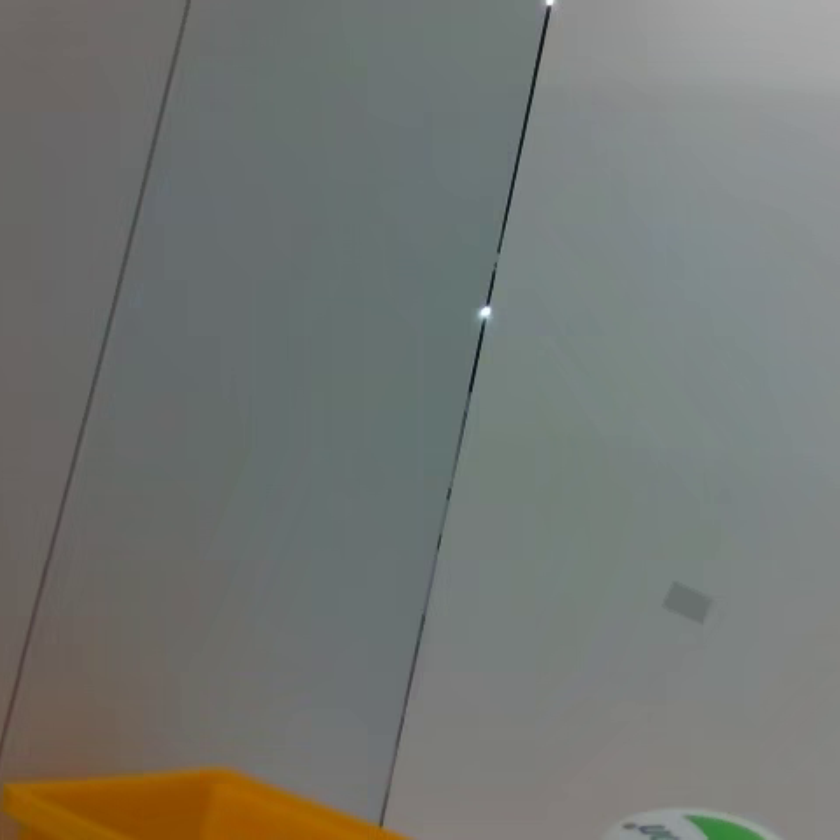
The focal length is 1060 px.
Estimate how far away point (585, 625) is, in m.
0.790
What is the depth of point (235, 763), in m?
0.638
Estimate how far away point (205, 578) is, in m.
0.589
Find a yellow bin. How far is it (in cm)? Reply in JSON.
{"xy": [196, 804], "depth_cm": 54.5}
